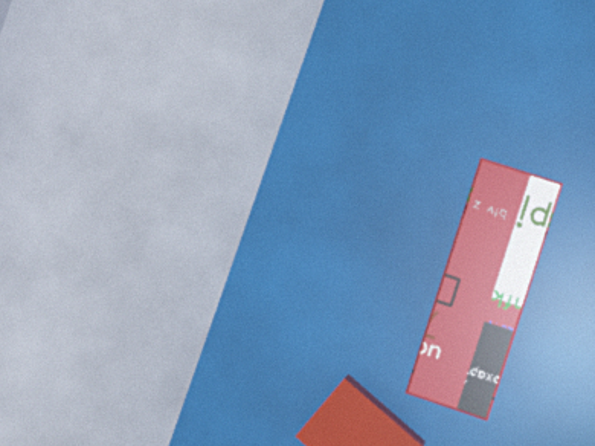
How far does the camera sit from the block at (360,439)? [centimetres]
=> 43.8
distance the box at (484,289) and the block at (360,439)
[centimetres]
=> 9.7
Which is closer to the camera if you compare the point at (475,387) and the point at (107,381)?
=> point at (475,387)
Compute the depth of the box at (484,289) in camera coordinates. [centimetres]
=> 37.0
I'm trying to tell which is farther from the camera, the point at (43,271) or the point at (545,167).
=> point at (43,271)
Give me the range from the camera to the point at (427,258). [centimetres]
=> 45.0
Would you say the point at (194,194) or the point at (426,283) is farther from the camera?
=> point at (194,194)
